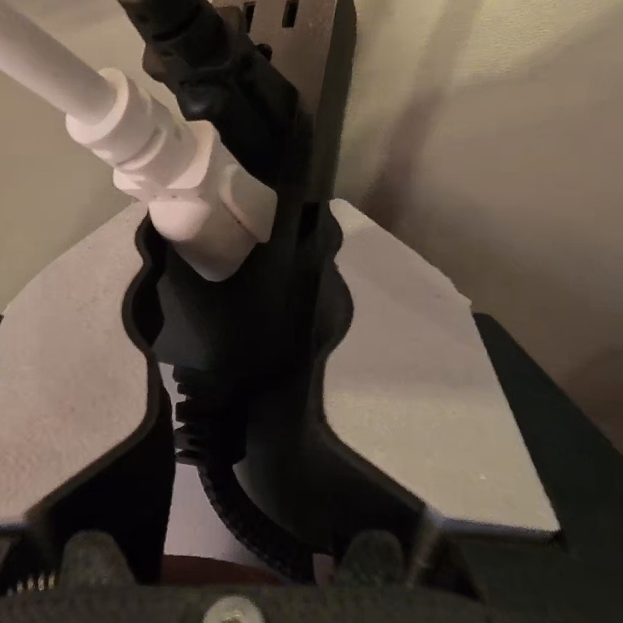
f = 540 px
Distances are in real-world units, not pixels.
- How far is it from the spot at column 227, row 559 over to the spot at column 155, row 107?
- Approximately 0.115 meters.
- How far is it from the spot at column 567, row 519 over to the spot at column 345, row 349?
- Approximately 0.034 meters.
- How far is it from the spot at column 143, row 102 over to the spot at column 252, row 443?
- Approximately 0.092 meters.
